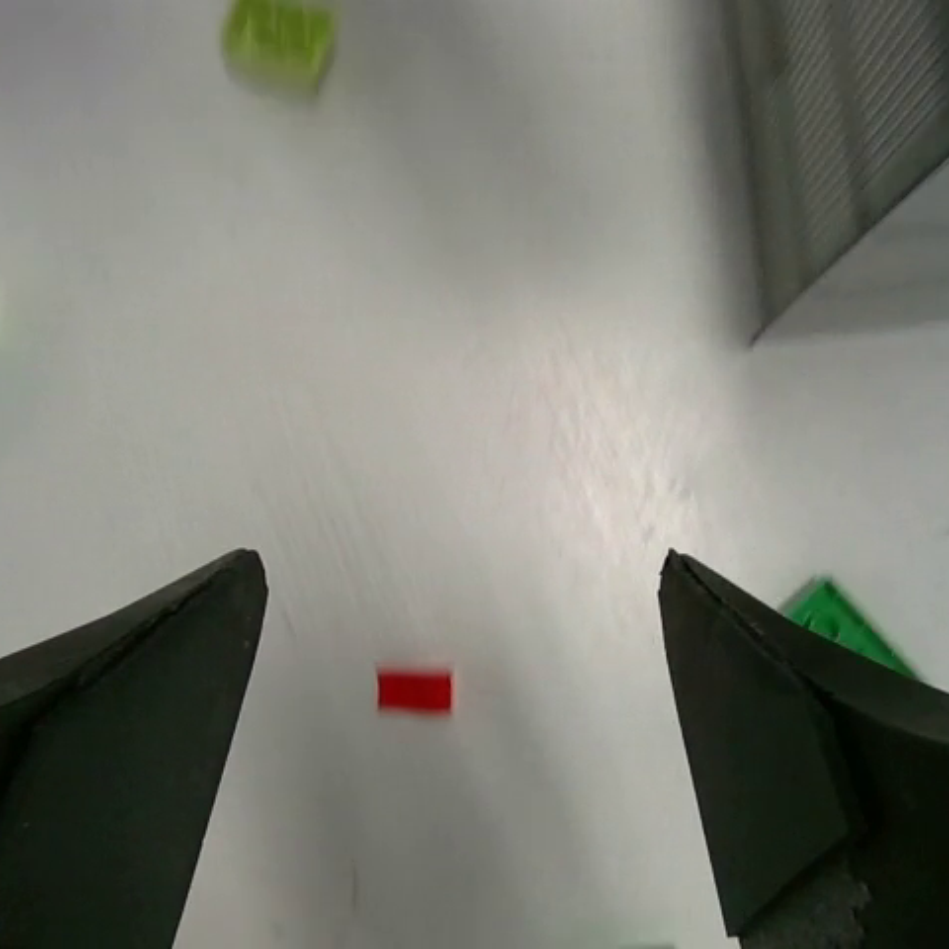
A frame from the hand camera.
The green brick at pixel <819, 607>, as compared with the square yellow-green brick at pixel <279, 44>, is found further to the right in the image.
The vertical direction in the picture that takes the green brick at pixel <819, 607> to the square yellow-green brick at pixel <279, 44> is up.
